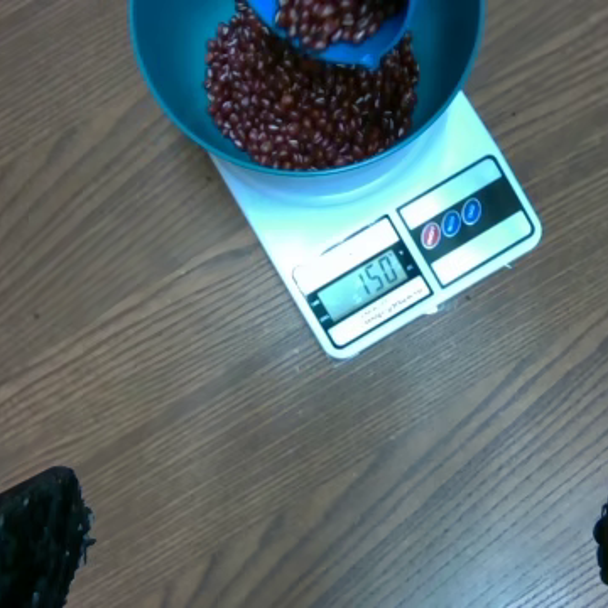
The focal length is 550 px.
(1) the 3d offset from hand to the blue bowl at (x=174, y=24) in hand frame
Solution: The arm brings its fingertips to the blue bowl at (x=174, y=24) by translating the gripper 9.5 cm left, 7.9 cm up and 25.3 cm forward.
(2) To grab the scale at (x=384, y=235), do I steer left or right?
Solution: Compared with the jaws, the scale is off to the right.
(3) is it lined up with the display at (x=380, y=276) within 2.6 cm or not
Write 1 for yes and 0 for no.
Solution: 0
(4) How far ahead of the fingertips, along the gripper's axis, is the blue scoop?
Solution: The along-axis distance from the fingertips to the blue scoop works out to 19.1 cm.
(5) how far ahead along the gripper direction is the scale
Solution: The approach depth from the fingertips to the scale is about 24.6 cm.
(6) How far to the side of the end effector does the blue scoop lie?
Solution: The TCP must translate sideways to align with the blue scoop, by 0.3 cm left.
(7) how much up/down does the arm need to go, in the tool frame, to face the blue scoop straight on
Solution: Relative to where the jaws point in the wrist view, the blue scoop is 6.6 cm up.
